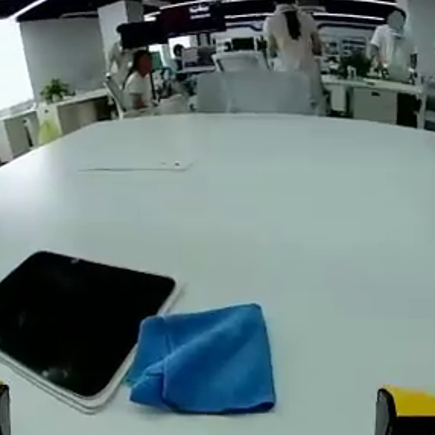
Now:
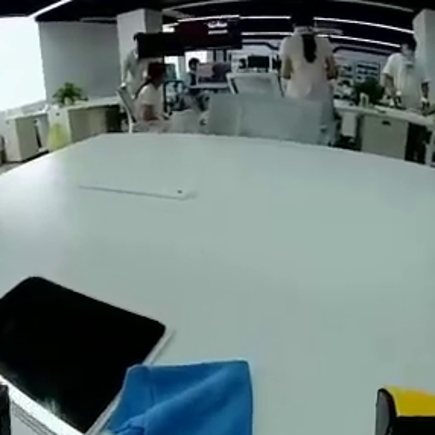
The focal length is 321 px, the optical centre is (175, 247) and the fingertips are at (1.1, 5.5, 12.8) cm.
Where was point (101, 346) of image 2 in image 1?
[112, 307]
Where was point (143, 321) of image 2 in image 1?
[153, 279]
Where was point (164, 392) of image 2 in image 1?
[181, 339]
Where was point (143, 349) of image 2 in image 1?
[155, 303]
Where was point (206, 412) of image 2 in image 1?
[224, 355]
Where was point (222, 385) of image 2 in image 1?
[238, 327]
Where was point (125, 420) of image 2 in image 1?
[143, 369]
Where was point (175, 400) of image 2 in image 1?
[193, 345]
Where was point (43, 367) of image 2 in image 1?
[56, 334]
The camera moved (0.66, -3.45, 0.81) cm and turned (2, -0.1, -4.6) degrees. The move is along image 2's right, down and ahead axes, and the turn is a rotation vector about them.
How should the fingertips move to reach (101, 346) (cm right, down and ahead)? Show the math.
Match in image 1: (112, 307)
Lens distortion: too large to triangulate
Depth ≈ 30.3 cm
Right of the camera ≈ -7.4 cm
Down from the camera ≈ 9.8 cm
Offset = (right, down, depth) − fingertips = (-7.4, 9.8, 30.3) − (1.1, 5.5, 12.8) = (-8.5, 4.3, 17.5) cm
Between the fingers? no
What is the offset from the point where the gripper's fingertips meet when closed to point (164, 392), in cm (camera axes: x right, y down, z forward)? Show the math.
Match in image 1: (181, 339)
Lens distortion: too large to triangulate
Depth ≈ 25.3 cm
Right of the camera ≈ -0.9 cm
Down from the camera ≈ 12.4 cm
Offset = (right, down, depth) − fingertips = (-0.9, 12.4, 25.3) − (1.1, 5.5, 12.8) = (-2.0, 6.9, 12.5) cm
Between the fingers? no
